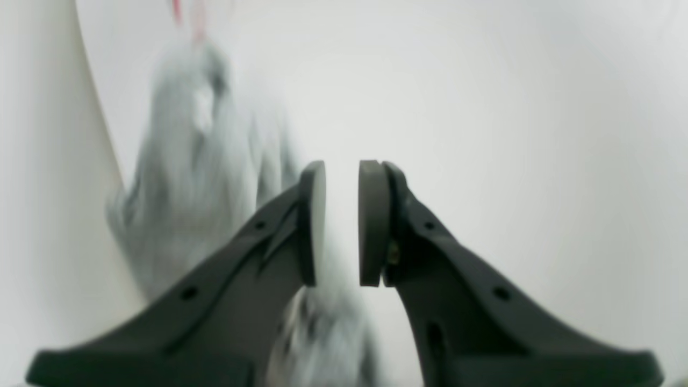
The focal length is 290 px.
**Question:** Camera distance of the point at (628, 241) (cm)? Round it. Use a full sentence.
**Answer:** Relative to the camera, the point at (628, 241) sits at a depth of 15 centimeters.

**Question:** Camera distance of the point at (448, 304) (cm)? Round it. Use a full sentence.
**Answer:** Relative to the camera, the point at (448, 304) sits at a depth of 7 centimeters.

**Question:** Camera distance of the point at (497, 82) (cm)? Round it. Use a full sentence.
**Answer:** Relative to the camera, the point at (497, 82) sits at a depth of 17 centimeters.

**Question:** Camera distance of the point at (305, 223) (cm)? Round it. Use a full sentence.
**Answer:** Relative to the camera, the point at (305, 223) sits at a depth of 9 centimeters.

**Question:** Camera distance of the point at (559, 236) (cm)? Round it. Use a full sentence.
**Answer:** Relative to the camera, the point at (559, 236) sits at a depth of 16 centimeters.

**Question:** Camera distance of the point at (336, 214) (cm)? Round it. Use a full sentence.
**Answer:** Relative to the camera, the point at (336, 214) sits at a depth of 22 centimeters.

